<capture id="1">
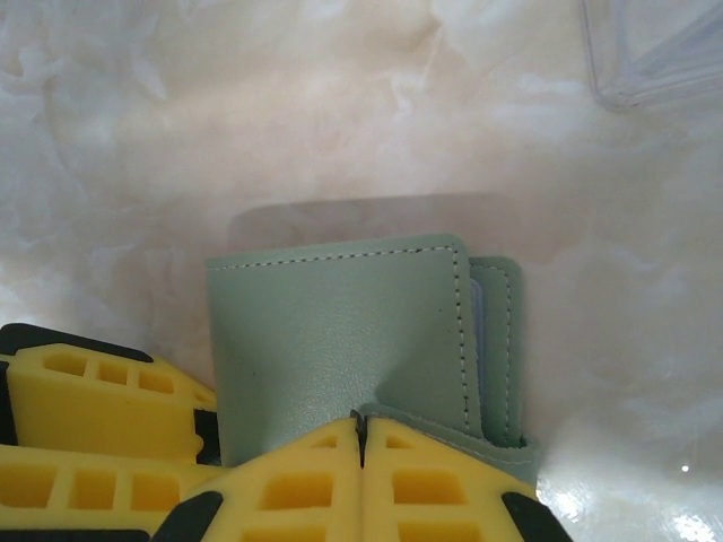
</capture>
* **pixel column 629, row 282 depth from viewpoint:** 95 millimetres
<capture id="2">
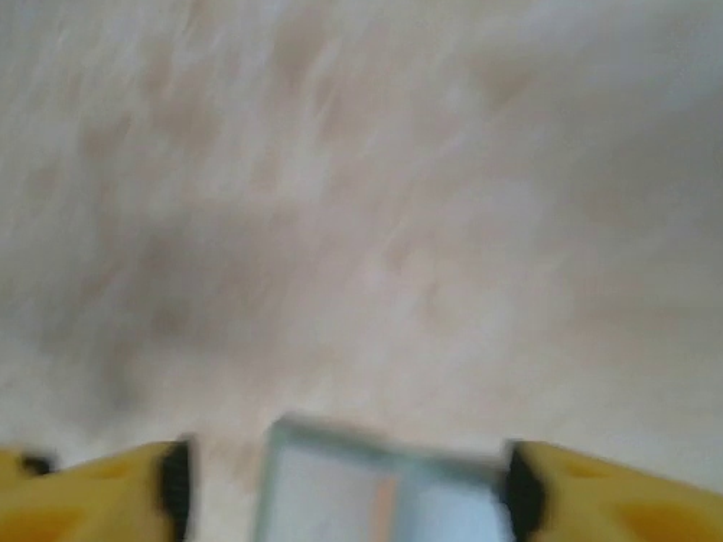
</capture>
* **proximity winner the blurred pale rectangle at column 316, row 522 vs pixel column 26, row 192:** the blurred pale rectangle at column 316, row 522
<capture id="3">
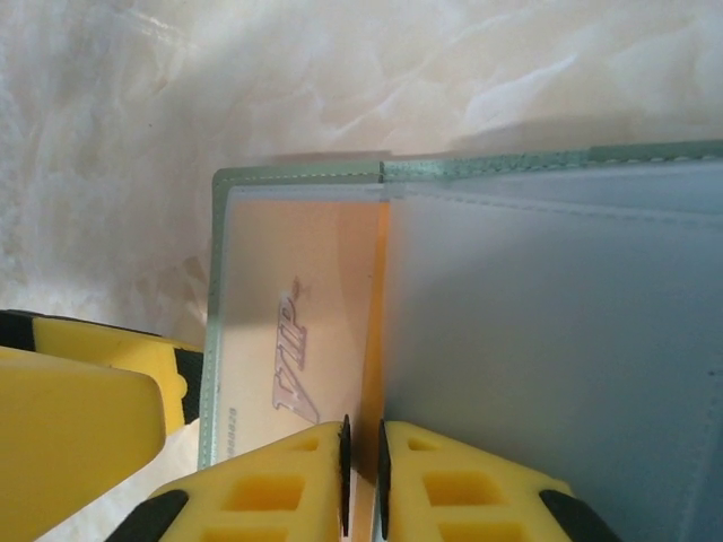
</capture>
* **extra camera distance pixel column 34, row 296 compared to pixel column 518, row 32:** 171 millimetres
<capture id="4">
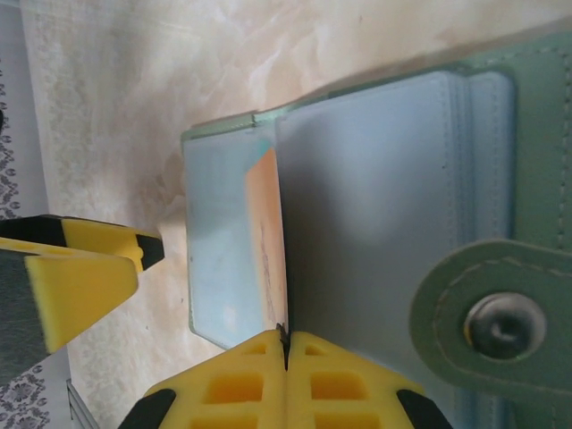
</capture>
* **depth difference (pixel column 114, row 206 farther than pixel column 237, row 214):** 157 millimetres
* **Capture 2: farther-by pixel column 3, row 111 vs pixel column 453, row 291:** 295 millimetres
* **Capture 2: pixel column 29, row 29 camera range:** 530 millimetres
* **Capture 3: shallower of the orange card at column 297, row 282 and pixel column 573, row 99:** pixel column 573, row 99
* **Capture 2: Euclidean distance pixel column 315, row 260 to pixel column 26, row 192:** 324 millimetres
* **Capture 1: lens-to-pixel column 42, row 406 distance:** 109 millimetres
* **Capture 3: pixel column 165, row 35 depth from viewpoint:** 160 millimetres
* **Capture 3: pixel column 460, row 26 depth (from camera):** 91 millimetres
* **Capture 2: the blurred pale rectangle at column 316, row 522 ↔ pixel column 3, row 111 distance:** 503 millimetres
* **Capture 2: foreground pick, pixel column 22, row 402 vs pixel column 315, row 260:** pixel column 315, row 260
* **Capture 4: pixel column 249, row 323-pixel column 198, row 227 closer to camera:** pixel column 249, row 323
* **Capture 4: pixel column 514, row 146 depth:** 73 millimetres
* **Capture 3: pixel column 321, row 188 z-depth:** 109 millimetres
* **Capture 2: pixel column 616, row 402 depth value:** 189 millimetres
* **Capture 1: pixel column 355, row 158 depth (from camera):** 116 millimetres
